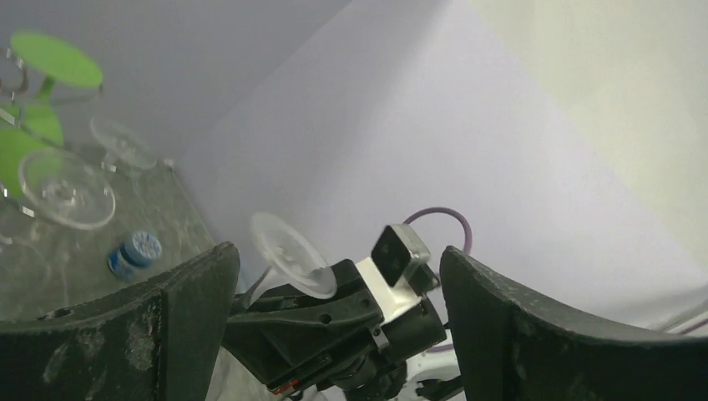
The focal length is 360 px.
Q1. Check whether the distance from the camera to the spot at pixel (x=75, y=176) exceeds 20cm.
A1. yes

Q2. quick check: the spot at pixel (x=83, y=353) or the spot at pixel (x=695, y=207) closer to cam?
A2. the spot at pixel (x=83, y=353)

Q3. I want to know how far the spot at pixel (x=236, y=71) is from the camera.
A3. 89.0cm

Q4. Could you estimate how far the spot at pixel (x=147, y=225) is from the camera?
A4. 79.6cm

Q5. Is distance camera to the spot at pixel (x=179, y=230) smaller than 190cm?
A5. yes

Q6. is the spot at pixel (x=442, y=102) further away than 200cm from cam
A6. no

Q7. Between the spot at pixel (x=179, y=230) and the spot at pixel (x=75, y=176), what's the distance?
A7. 62.1cm

